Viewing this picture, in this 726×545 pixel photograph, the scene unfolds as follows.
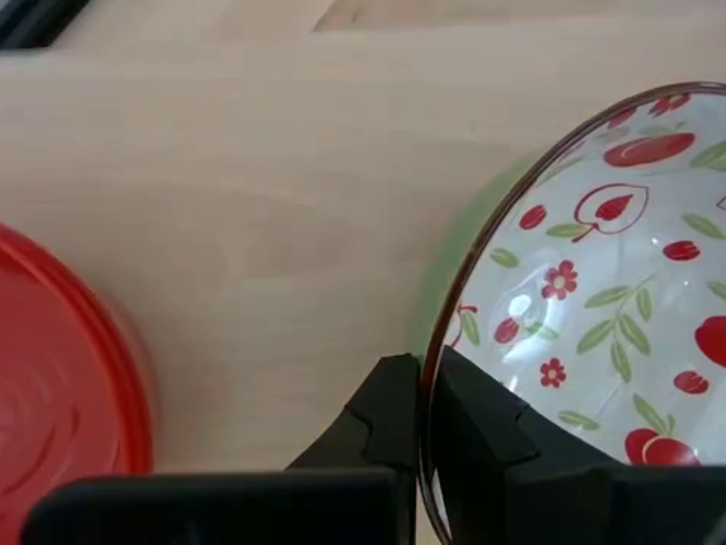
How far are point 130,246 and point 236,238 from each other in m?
0.034

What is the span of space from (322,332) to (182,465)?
0.207 ft

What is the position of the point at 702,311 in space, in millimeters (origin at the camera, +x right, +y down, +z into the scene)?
(108, 12, 153)

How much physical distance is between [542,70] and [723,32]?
0.076 meters

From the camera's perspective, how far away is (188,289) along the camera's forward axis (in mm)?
162

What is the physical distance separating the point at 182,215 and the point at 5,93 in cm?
6.8

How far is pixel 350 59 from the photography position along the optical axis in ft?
0.560

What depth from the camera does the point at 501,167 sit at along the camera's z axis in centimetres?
17.5

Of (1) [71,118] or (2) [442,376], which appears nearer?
(2) [442,376]

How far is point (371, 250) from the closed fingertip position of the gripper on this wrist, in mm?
66

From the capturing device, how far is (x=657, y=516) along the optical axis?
0.035 meters

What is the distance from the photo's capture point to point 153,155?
6.39 inches

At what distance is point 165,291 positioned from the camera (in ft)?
0.529

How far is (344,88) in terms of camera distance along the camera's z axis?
0.558 feet

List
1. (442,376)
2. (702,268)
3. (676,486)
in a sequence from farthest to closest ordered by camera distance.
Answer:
(702,268)
(442,376)
(676,486)

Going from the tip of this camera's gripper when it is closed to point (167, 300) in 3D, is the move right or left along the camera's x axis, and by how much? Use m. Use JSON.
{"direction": "left", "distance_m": 0.076}

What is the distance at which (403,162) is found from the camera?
0.562ft

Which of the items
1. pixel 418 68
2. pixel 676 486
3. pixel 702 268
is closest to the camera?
pixel 676 486

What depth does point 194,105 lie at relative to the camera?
0.164 m

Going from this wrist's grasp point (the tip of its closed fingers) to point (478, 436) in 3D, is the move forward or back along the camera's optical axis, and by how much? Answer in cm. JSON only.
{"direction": "back", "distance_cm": 4.3}

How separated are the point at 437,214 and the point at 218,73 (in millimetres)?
89

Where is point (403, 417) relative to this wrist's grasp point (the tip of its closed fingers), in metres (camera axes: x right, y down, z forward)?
(-0.005, 0.001, -0.038)

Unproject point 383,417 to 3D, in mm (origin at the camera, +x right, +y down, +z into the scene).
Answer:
(3, 21, 72)

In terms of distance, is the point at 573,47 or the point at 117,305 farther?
the point at 573,47

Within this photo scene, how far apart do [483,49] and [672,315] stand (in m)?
0.111

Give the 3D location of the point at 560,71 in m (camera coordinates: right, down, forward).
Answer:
(0.072, -0.074, 0.179)
